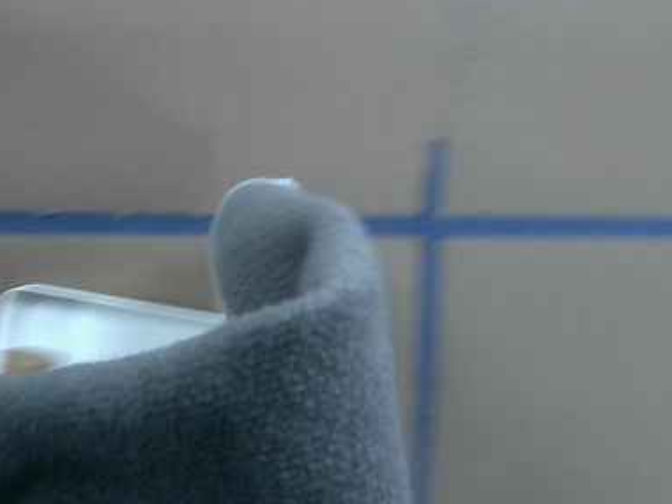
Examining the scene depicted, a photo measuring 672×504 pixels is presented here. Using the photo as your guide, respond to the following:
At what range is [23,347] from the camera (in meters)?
0.354

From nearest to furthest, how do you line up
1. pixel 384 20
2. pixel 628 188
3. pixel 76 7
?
pixel 76 7, pixel 384 20, pixel 628 188

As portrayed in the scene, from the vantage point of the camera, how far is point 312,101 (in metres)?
0.383

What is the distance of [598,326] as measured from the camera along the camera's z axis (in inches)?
16.41

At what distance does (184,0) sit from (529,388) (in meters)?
0.247

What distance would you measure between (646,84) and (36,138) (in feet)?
0.977

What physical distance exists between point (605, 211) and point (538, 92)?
2.70 inches

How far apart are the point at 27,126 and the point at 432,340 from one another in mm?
211

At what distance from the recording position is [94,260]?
363mm

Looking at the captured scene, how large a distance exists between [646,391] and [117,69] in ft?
0.991

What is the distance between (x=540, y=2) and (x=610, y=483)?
9.52 inches

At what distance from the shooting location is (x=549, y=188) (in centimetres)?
40.9

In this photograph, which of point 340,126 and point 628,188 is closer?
point 340,126

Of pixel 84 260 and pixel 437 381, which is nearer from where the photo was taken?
pixel 84 260

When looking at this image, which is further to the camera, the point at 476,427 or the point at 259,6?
the point at 476,427

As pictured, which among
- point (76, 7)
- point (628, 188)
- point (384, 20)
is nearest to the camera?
point (76, 7)

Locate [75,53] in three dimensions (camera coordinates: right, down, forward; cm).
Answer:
(-11.6, -8.8, 35.9)

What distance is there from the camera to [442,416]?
0.400 meters

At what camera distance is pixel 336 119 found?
38.5 cm

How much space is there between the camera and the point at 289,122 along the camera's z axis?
381mm

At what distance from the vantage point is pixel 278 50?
379 mm

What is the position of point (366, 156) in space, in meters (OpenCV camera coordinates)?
(0.015, -0.045, 0.389)

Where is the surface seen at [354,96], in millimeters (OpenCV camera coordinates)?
(9, -74, 387)
